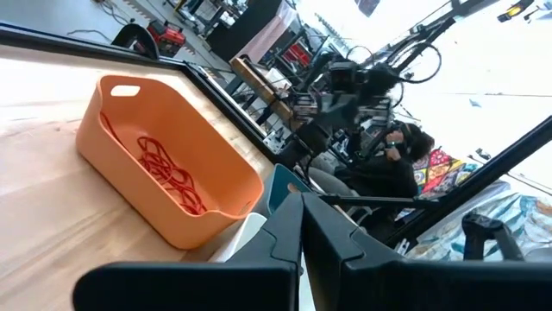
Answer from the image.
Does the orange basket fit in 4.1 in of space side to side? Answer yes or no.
No
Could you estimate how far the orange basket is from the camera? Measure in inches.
As far as I can tell, the orange basket is 15.2 in from the camera.
